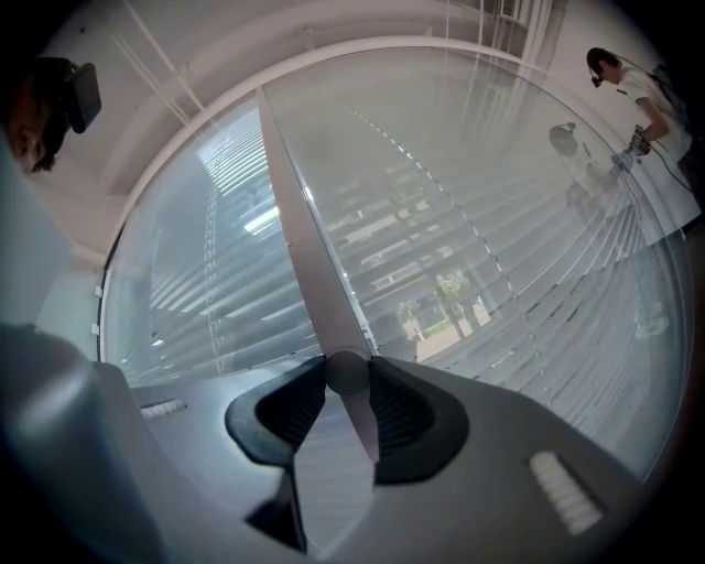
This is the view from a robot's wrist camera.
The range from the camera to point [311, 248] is 12.2 centimeters.
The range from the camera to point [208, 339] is 18.3 centimeters.
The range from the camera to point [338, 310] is 11.2 centimeters.
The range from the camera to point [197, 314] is 19.4 centimeters.
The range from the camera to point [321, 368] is 9.8 centimeters.
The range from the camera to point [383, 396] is 8.3 centimeters.
